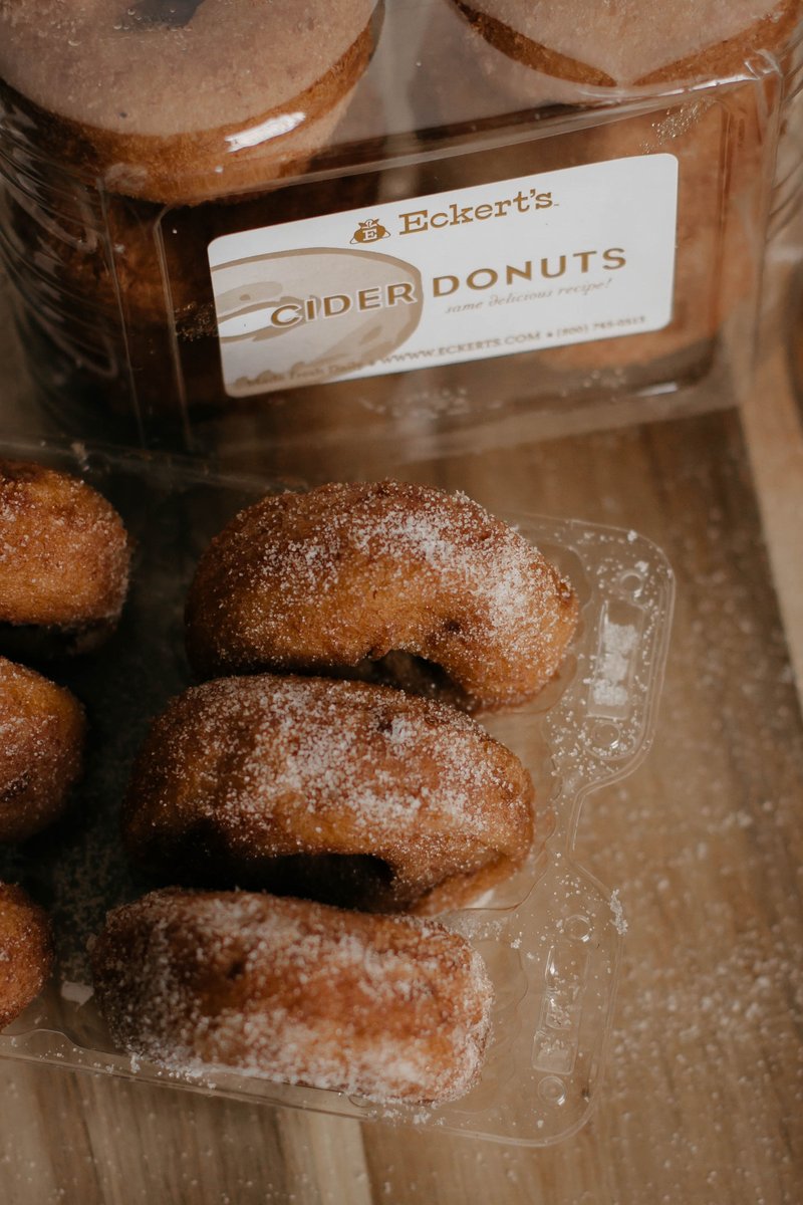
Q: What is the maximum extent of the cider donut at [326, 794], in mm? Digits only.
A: 79
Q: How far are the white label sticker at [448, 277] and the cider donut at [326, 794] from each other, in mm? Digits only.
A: 127
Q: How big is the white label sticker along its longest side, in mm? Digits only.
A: 102
